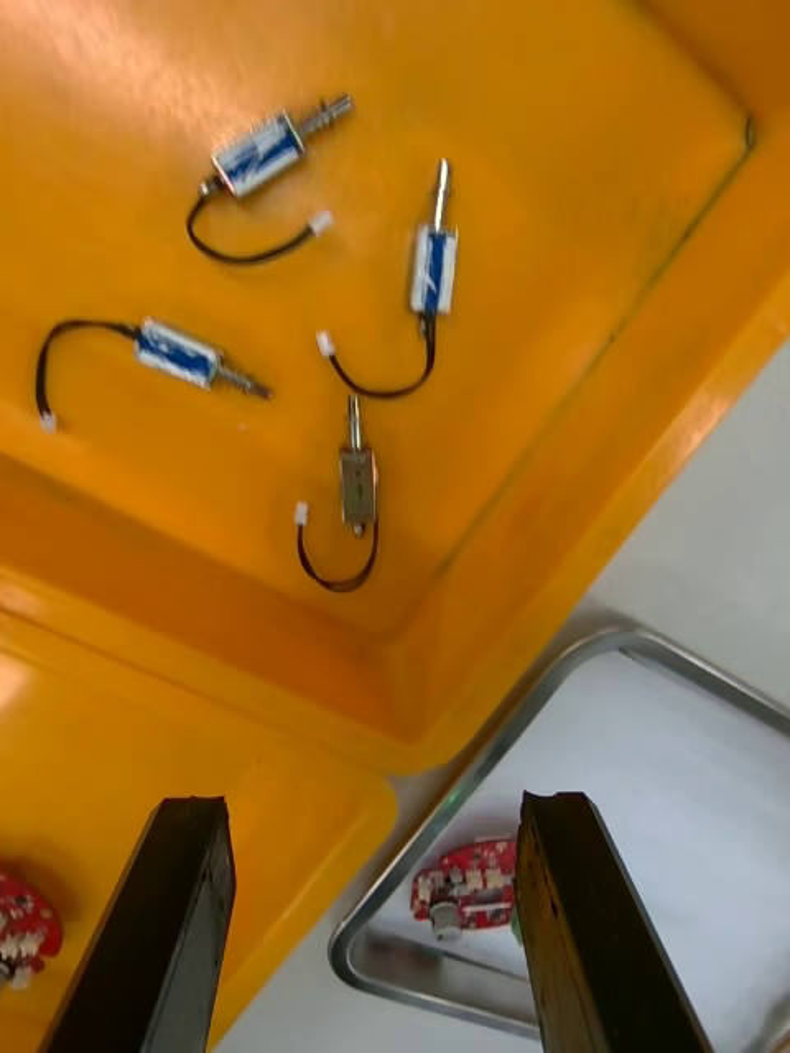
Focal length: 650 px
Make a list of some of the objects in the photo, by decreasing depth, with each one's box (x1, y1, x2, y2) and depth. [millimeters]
- silver metal tray: [329, 627, 790, 1053]; 365 mm
- red circuit board: [411, 837, 515, 930]; 352 mm
- small metal solenoid: [295, 395, 379, 592]; 262 mm
- small metal solenoid: [35, 318, 272, 431]; 237 mm
- small metal solenoid: [410, 158, 458, 318]; 235 mm
- small metal solenoid: [186, 94, 354, 265]; 217 mm

